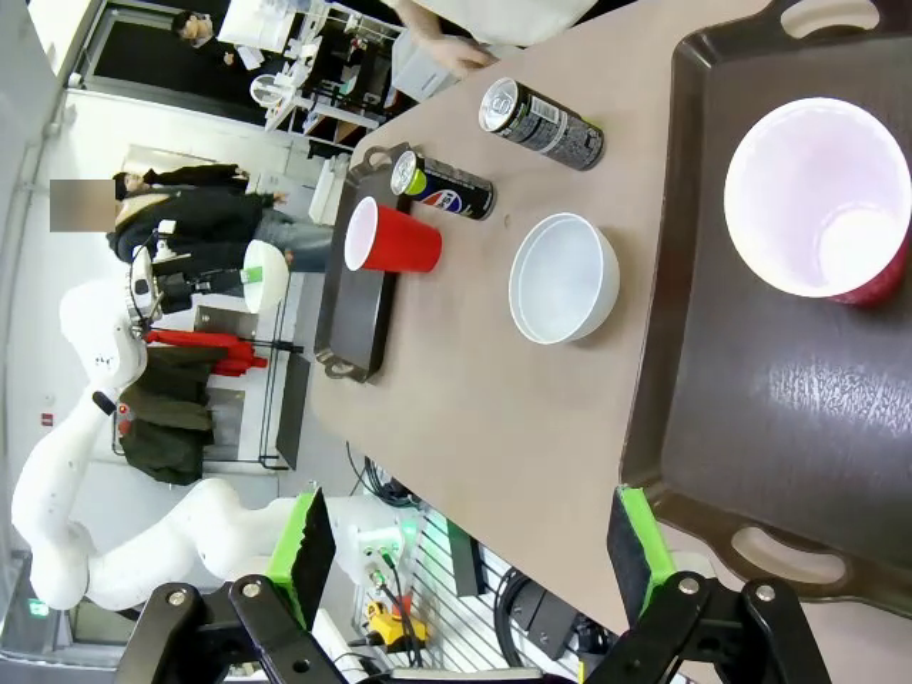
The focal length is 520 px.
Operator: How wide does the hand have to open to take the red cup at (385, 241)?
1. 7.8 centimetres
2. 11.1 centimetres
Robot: 1
